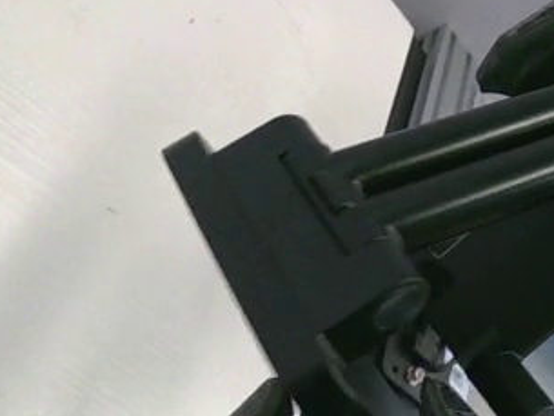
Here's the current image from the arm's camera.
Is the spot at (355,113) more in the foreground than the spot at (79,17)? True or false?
False
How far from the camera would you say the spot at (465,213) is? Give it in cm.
Estimated at 12.2 cm.
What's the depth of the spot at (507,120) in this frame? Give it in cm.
The camera is 13.8 cm from the spot at (507,120).
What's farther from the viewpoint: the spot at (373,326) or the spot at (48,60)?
I'd go with the spot at (48,60).
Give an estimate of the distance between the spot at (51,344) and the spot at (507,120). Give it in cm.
It comes to 27.6 cm.
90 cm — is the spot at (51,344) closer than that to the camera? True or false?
True
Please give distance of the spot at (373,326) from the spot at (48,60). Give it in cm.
Approximately 33.6 cm.
